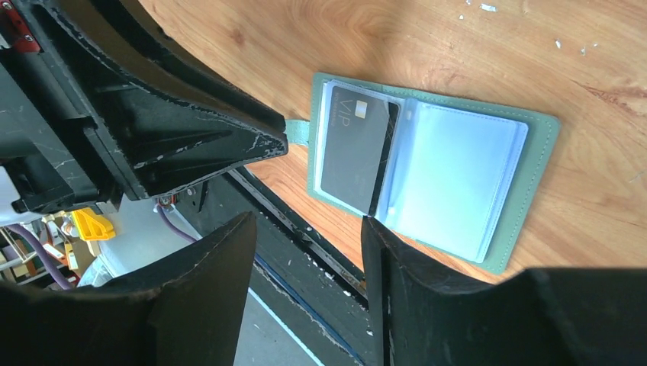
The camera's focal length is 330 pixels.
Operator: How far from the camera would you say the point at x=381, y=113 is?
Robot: 21.5 centimeters
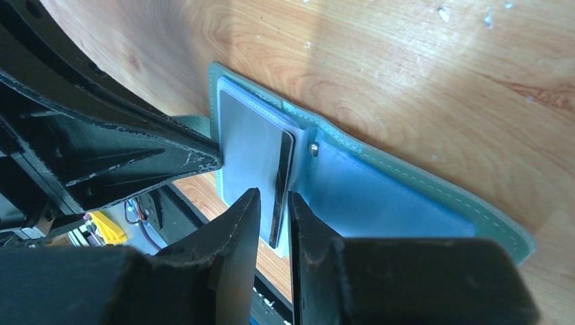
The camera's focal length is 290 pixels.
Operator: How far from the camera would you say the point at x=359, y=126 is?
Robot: 11.2 centimeters
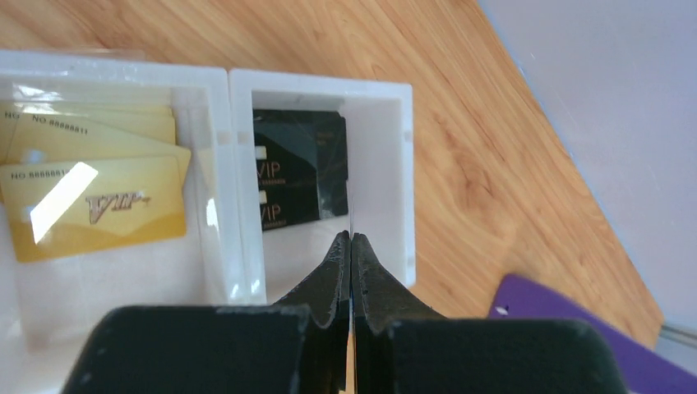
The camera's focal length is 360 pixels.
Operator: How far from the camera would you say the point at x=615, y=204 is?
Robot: 53.1 centimeters
